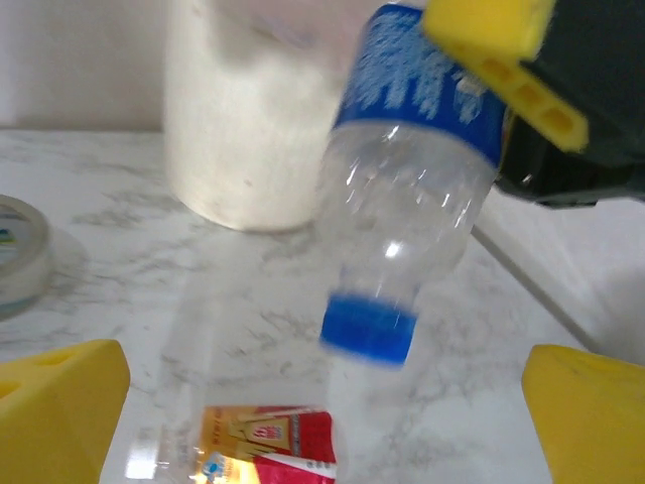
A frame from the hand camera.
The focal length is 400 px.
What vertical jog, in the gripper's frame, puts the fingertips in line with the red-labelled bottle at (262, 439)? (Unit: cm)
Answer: 16 cm down.
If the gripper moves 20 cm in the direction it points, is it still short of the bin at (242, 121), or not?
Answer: Yes.
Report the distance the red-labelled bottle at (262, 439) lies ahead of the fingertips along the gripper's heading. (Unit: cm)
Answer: About 9 cm.
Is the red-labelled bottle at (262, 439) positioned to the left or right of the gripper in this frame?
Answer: Left.
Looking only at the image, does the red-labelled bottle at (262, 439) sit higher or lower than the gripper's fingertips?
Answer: Lower.
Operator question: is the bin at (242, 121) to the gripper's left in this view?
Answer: Yes.
